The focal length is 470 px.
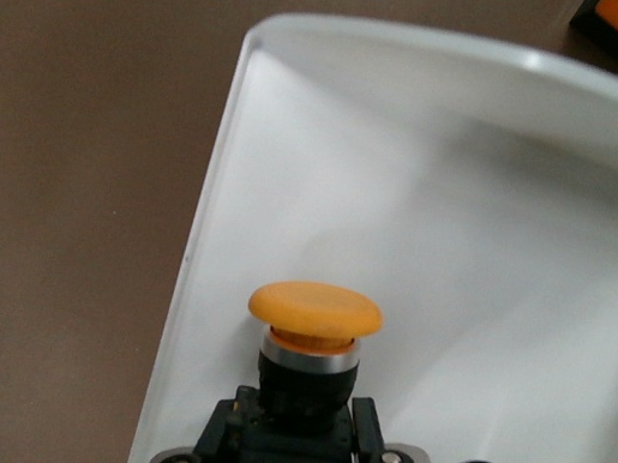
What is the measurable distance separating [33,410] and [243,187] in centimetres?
34.7

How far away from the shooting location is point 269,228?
18.1 cm

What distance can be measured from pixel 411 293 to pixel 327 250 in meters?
0.04

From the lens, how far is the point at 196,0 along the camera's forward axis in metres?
0.36

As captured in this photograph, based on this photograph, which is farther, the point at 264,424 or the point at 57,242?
the point at 57,242

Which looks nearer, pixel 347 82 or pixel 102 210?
pixel 347 82

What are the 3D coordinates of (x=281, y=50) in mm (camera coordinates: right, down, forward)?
(-10, -64, 169)

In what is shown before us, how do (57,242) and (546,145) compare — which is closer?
(546,145)

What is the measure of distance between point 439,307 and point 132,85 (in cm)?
29.6

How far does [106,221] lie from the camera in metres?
0.38

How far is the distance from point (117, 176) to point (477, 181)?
0.952 ft

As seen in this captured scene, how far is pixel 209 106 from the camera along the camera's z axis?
1.214ft

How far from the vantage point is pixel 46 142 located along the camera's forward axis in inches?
14.50

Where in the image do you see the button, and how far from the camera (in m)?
(313, 310), 0.130 m

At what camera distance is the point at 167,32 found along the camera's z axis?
0.36 meters

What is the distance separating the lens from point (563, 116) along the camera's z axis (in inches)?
6.04

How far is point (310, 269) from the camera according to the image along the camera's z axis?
185mm

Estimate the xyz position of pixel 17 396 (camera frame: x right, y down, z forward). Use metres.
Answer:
(-0.247, 0.140, 0.392)
